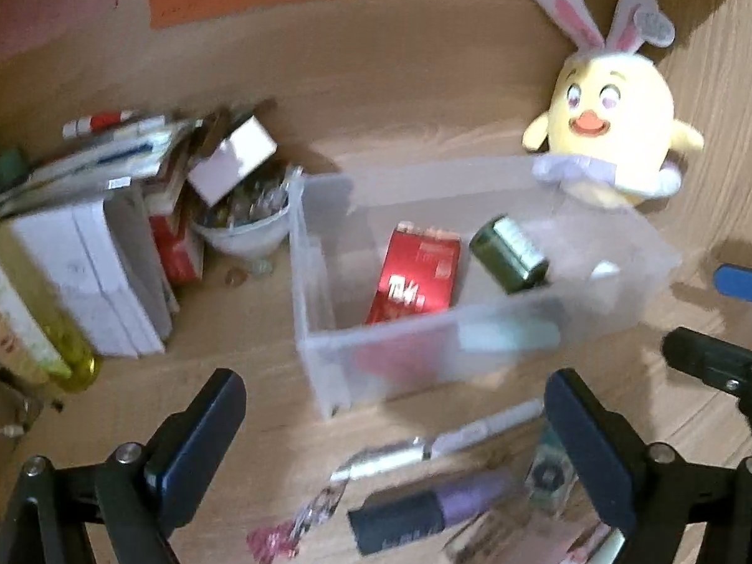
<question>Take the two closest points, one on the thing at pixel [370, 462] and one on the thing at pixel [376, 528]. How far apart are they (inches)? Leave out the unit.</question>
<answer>0.9</answer>
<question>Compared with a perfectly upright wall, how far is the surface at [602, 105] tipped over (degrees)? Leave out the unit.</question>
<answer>19</answer>
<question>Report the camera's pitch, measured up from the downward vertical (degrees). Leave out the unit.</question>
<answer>46</answer>
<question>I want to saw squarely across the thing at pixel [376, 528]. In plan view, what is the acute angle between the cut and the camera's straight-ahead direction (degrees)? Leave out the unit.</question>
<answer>17</answer>
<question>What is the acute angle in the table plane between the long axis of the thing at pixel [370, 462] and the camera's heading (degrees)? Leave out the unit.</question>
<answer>79</answer>
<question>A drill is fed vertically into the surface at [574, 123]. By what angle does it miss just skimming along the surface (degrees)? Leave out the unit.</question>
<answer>16</answer>
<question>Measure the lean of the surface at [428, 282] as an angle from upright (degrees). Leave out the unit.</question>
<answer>71</answer>
